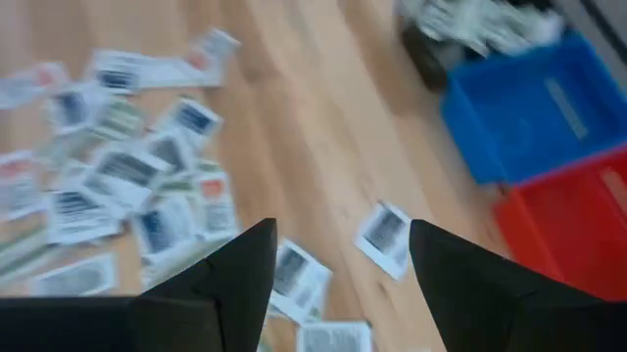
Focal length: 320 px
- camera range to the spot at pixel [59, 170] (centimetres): 28.4
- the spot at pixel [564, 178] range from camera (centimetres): 32.0
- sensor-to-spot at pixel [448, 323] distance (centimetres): 8.2
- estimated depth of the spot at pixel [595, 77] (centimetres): 30.6
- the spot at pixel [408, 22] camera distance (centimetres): 32.4
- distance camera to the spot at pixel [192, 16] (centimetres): 34.7
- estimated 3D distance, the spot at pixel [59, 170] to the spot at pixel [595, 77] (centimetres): 51.1
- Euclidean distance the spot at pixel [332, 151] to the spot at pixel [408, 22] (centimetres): 15.4
